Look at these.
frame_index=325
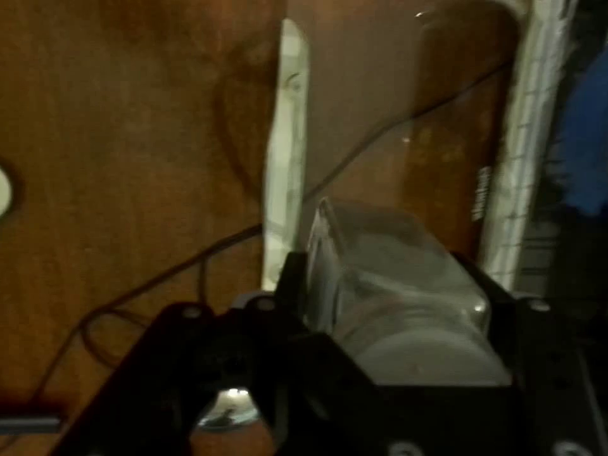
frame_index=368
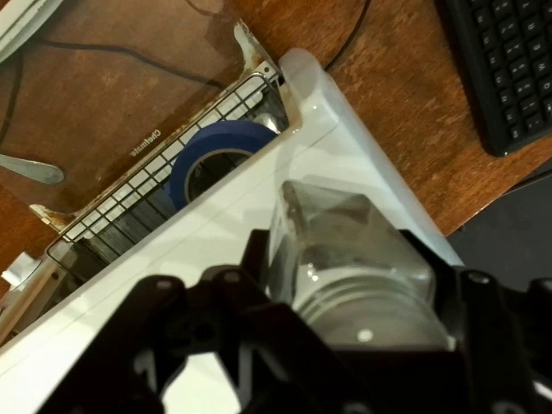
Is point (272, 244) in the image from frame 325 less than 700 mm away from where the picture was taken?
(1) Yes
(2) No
(1)
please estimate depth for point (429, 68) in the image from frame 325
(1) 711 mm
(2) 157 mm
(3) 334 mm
(3)
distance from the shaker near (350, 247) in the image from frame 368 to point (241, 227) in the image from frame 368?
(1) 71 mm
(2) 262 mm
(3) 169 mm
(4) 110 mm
(4)
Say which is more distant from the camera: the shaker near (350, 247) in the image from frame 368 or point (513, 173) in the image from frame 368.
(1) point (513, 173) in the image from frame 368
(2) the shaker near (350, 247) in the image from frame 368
(1)
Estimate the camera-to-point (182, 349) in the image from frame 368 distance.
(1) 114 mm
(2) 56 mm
(1)
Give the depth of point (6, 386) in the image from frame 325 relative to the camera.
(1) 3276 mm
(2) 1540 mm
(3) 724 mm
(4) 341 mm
(4)
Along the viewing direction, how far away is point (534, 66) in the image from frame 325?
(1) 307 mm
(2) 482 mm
(1)
